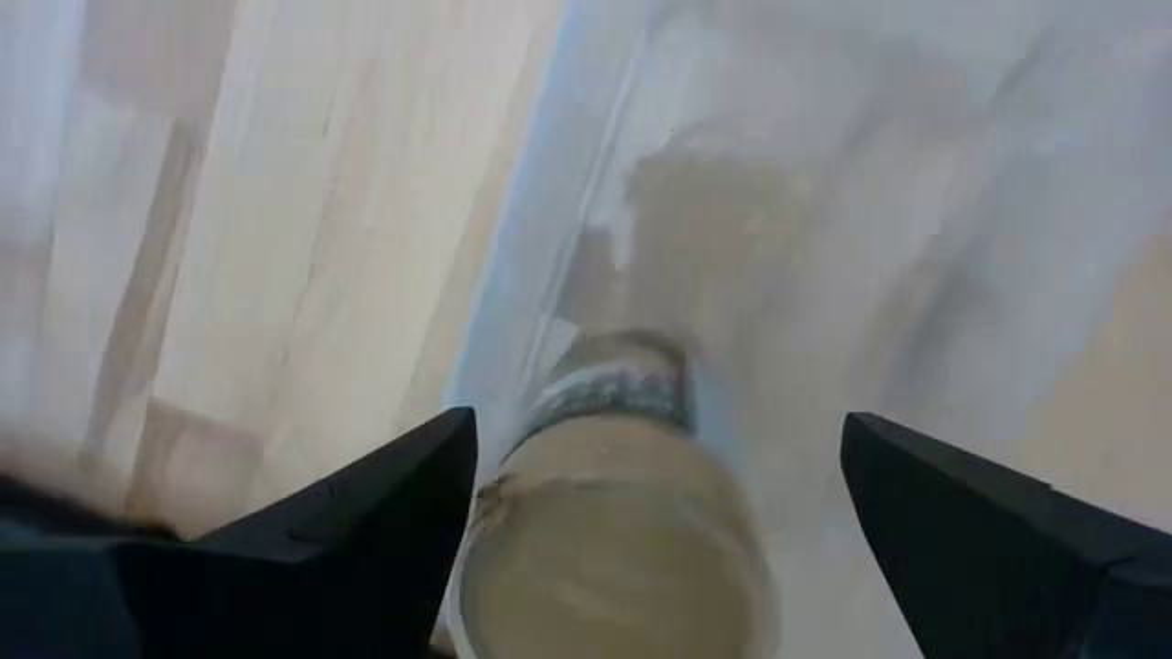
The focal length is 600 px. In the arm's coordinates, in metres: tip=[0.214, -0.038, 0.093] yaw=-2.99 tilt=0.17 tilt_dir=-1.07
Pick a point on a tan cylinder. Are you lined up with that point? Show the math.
Tan cylinder: pixel (619, 531)
Going straight down, the gripper lands at: (646, 438)
Offset right in the picture ≈ -0.005 m
Offset up in the picture ≈ -0.013 m
Picture right, in the arm's axes = (cos(yaw), sin(yaw)) = (cos(-2.99), sin(-2.99)) = (-0.989, -0.151)
Picture up, in the arm's axes = (-sin(yaw), cos(yaw)) = (0.151, -0.989)
Move = offset right * picture right + offset up * picture up = -0.005 * (-0.989, -0.151) + (-0.013) * (0.151, -0.989) = (0.003, 0.014) m
New position = tip + move = (0.214, -0.038) + (0.003, 0.014) = (0.217, -0.024) m
Distance to move = sqrt(0.003^2 + 0.014^2) = 0.014 m
Lined up (within 0.02 m)? 0.014 < 0.02, so yes
